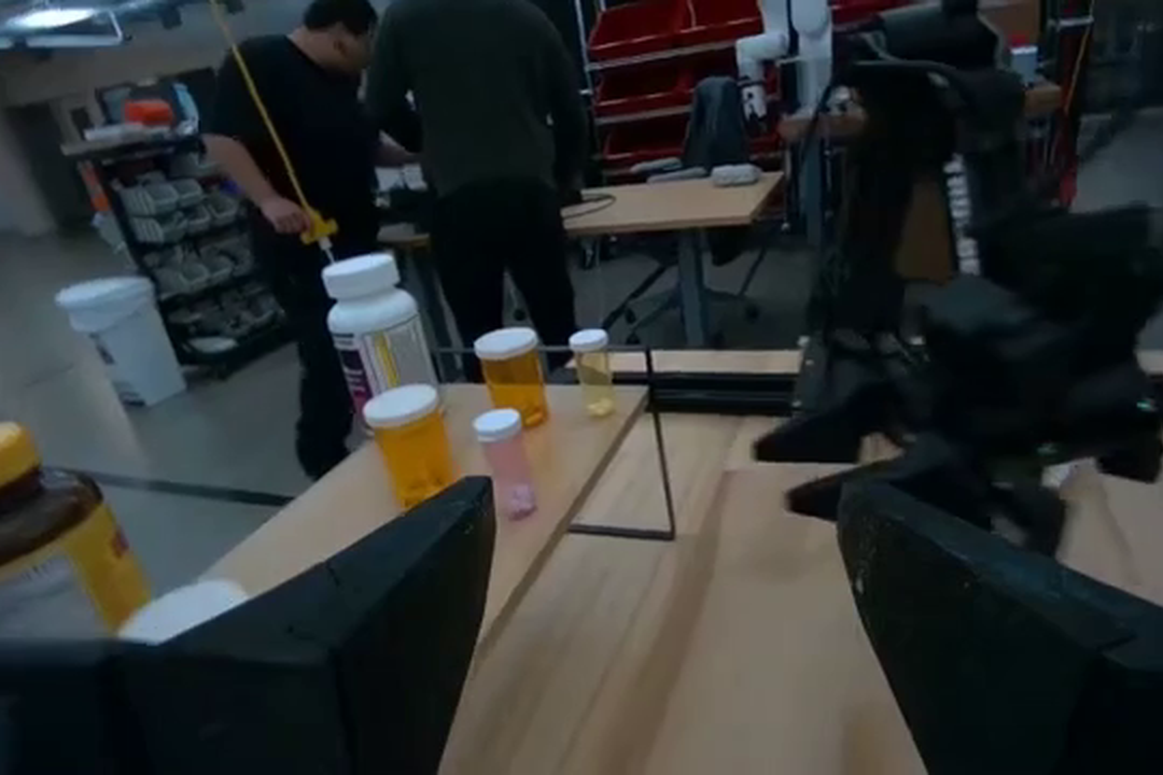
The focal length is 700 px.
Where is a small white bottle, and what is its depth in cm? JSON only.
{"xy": [375, 315], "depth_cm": 49.9}
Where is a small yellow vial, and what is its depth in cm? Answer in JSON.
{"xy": [403, 416], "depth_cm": 41.5}
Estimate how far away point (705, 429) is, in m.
0.79
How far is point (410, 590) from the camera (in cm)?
7.2
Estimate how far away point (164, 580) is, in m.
2.15
